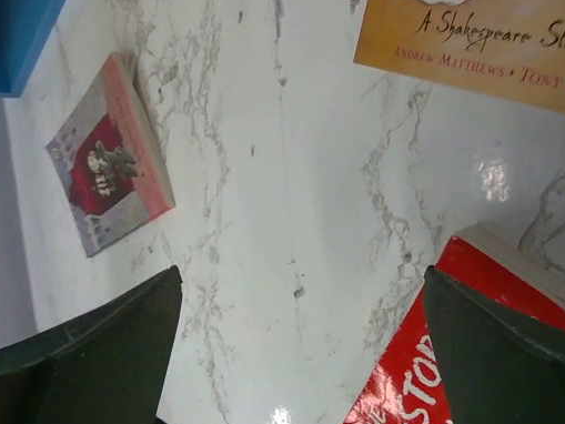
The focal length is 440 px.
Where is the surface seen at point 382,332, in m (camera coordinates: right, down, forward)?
(0.049, 0.059, 0.211)

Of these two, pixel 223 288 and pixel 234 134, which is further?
pixel 223 288

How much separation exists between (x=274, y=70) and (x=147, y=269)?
226mm

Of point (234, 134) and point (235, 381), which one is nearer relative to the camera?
point (234, 134)

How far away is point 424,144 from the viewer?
0.18 m

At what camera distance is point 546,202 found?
0.15m

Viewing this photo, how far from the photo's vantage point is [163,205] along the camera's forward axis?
0.34 m

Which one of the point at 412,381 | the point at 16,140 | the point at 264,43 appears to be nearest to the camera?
the point at 412,381

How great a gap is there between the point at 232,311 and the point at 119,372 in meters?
0.20

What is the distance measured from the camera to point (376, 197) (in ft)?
0.67

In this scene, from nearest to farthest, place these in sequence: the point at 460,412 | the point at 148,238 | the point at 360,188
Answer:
the point at 460,412 < the point at 360,188 < the point at 148,238

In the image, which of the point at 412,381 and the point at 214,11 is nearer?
the point at 412,381

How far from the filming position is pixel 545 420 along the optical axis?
0.07m

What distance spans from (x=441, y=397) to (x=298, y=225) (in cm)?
11.4

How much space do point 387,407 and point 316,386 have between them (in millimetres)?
65

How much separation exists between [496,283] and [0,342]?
2.569 ft

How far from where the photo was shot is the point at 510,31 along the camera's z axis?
5.52 inches

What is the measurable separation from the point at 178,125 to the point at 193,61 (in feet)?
0.16

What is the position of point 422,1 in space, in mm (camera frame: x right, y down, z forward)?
(55, -83, 168)

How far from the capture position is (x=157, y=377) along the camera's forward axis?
12.6 cm

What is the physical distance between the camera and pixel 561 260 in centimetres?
14.9

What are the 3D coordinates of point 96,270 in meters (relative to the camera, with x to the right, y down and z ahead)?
(-0.201, 0.063, 0.478)

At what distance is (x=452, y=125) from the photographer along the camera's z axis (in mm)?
173
